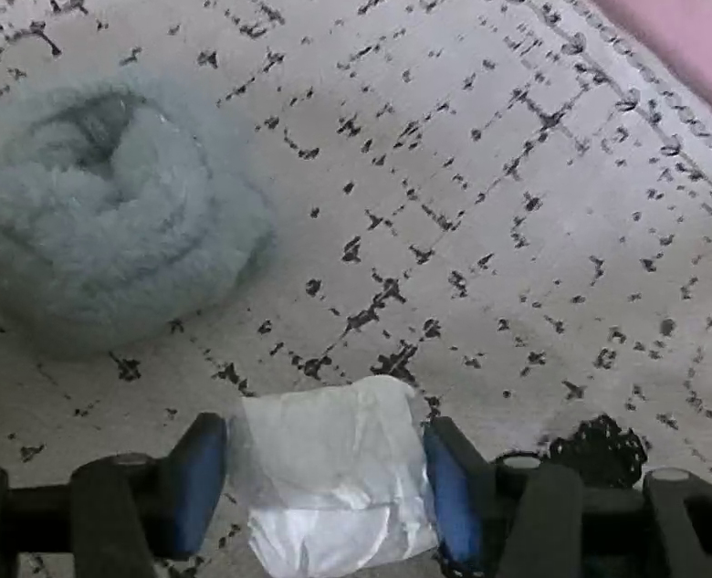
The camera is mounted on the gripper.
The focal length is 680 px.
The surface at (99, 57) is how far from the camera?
0.247 m.

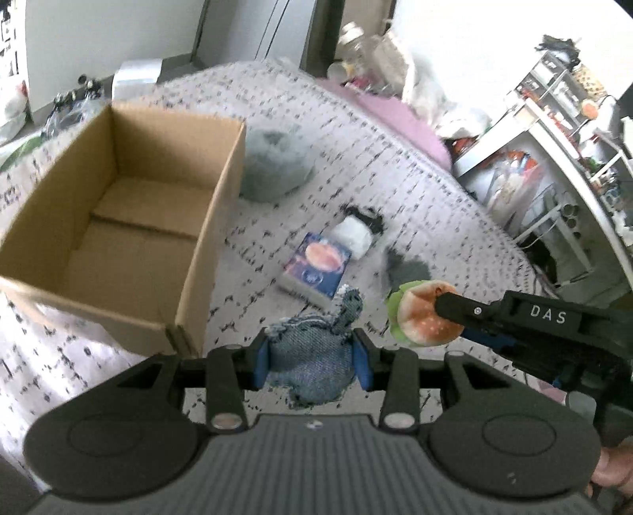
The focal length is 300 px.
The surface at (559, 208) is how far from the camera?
0.646 m.

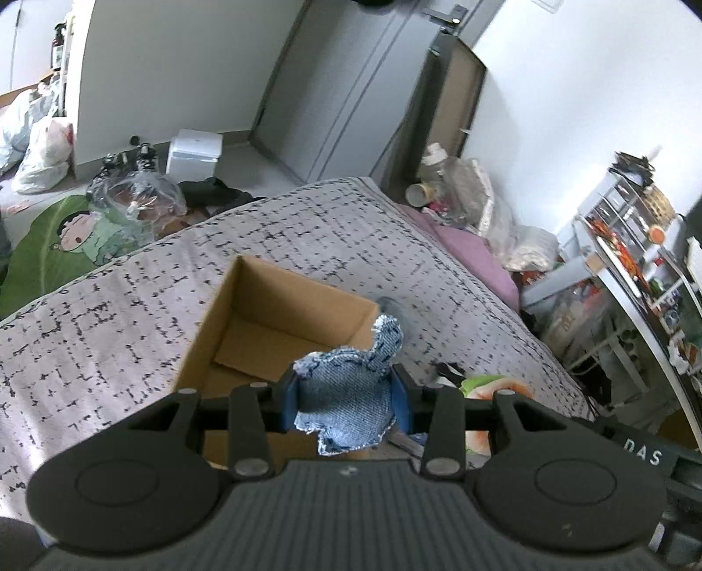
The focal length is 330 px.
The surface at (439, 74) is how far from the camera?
0.629 m.

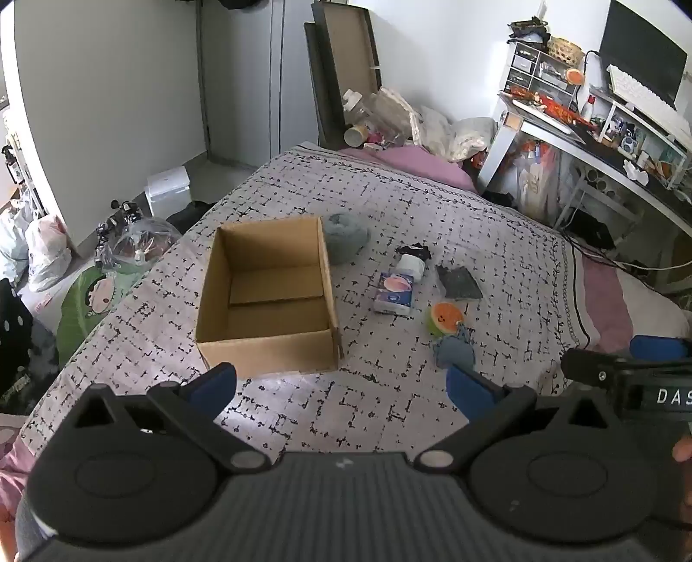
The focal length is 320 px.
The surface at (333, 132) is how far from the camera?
0.873 m.

